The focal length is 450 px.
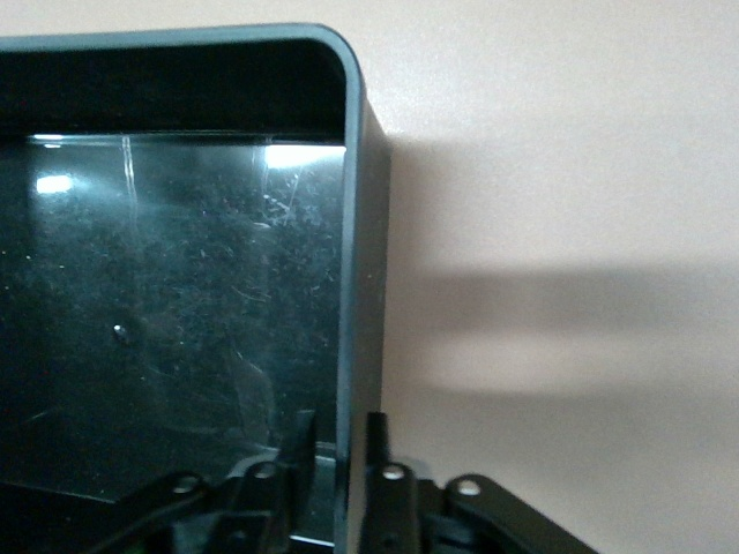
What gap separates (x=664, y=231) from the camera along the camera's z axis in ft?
0.634

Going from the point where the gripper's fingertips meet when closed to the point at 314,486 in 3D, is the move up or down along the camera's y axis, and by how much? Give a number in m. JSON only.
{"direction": "down", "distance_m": 0.055}

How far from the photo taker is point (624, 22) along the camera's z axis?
0.186 m

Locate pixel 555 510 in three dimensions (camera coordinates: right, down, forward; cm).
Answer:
(9.1, 11.5, 22.0)

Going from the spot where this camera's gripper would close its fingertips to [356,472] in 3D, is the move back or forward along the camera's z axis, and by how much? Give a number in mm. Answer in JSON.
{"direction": "back", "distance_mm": 29}

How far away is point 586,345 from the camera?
0.206 m

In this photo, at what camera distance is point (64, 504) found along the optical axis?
274 mm

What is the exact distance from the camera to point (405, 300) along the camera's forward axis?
22.3 centimetres

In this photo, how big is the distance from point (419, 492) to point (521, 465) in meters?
0.126

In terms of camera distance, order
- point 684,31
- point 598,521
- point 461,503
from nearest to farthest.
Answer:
point 461,503, point 684,31, point 598,521

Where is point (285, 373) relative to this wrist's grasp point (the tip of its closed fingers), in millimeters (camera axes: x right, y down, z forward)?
(-36, -8, 79)

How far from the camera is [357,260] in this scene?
4.64 inches

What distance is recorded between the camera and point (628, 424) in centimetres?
20.7

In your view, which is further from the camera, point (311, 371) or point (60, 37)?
point (311, 371)

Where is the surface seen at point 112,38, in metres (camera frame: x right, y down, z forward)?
(-0.069, -0.064, 0.117)

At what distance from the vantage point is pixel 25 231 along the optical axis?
262 millimetres

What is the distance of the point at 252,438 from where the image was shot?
0.252 m

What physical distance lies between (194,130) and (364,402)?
16.8cm

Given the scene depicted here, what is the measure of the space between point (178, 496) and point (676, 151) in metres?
0.221

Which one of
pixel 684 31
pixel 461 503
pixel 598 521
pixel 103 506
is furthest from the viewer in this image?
pixel 103 506

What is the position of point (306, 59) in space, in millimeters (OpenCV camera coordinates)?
(-18, -60, 121)

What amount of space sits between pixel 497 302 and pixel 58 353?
26.1 cm

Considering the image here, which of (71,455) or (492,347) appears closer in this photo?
(492,347)

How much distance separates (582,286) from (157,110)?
0.204m

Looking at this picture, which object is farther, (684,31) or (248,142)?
(248,142)

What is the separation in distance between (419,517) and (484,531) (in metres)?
0.016

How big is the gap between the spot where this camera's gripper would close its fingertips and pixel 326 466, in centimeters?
9.1
